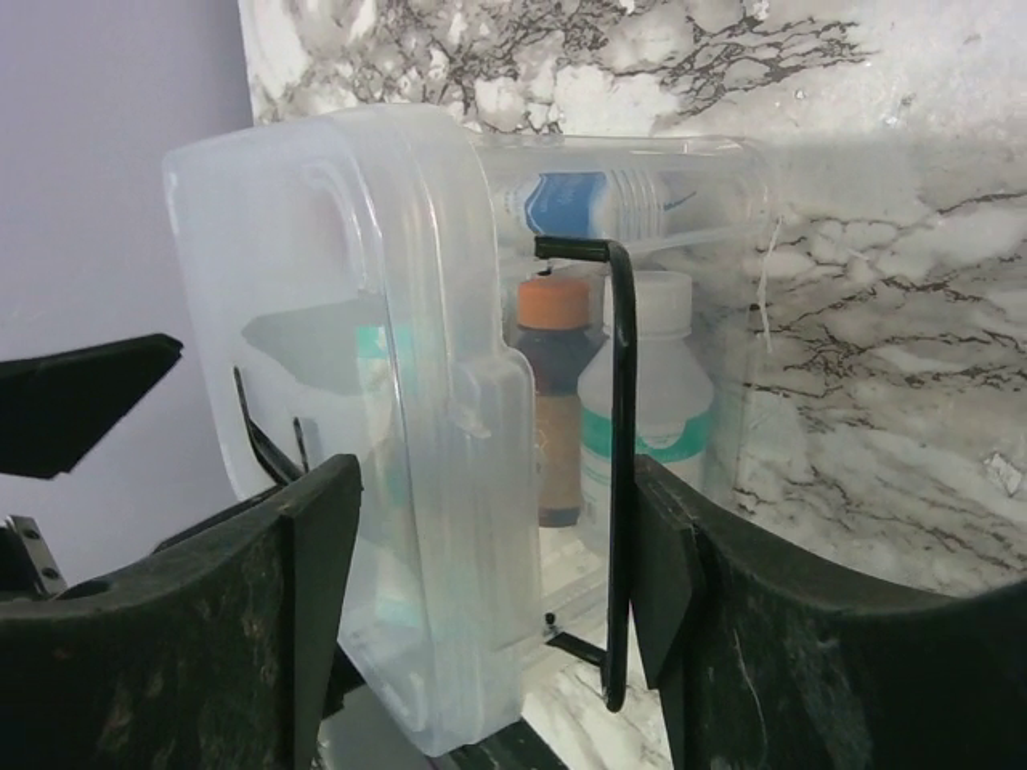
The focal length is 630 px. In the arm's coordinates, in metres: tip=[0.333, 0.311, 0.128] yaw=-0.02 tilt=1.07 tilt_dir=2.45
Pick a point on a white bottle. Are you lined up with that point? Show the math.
White bottle: pixel (676, 389)
Where the gripper would land, going straight down: (487, 465)
Offset right in the picture ≈ -0.016 m (measured in the arm's xy plane; from this camera angle, the point appears right of the landing spot)
Offset up in the picture ≈ -0.001 m
Picture right, in the arm's axes = (cos(yaw), sin(yaw)) = (cos(-0.02), sin(-0.02)) = (1.000, -0.020)
Picture up, in the arm's axes = (-sin(yaw), cos(yaw)) = (0.020, 1.000)
Move = offset right × picture right + offset up × picture up = -0.016 × (1.000, -0.020) + (-0.001) × (0.020, 1.000) = (-0.016, -0.001) m
Target = tip + move = (0.333, 0.311) + (-0.016, -0.001) = (0.317, 0.310) m
Distance to move = √((-0.016)² + (-0.001)²) = 0.016 m
Lined up (within 0.02 m)? 0.016 < 0.02, so yes
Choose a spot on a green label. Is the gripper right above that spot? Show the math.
Green label: pixel (597, 429)
Where the gripper would land, going straight down: (487, 465)
Offset right in the picture ≈ -0.033 m (measured in the arm's xy plane; from this camera angle, the point appears right of the landing spot)
Offset up in the picture ≈ -0.016 m (measured in the arm's xy plane; from this camera angle, the point appears above the landing spot)
Picture right, in the arm's axes = (cos(yaw), sin(yaw)) = (cos(-0.02), sin(-0.02)) = (1.000, -0.020)
Picture up, in the arm's axes = (-sin(yaw), cos(yaw)) = (0.020, 1.000)
Move = offset right × picture right + offset up × picture up = -0.033 × (1.000, -0.020) + (-0.016) × (0.020, 1.000) = (-0.033, -0.015) m
Target = tip + move = (0.333, 0.311) + (-0.033, -0.015) = (0.300, 0.296) m
Distance to move = √((-0.033)² + (-0.015)²) = 0.036 m
Lined up (within 0.02 m)? 0.036 ≥ 0.02, so no
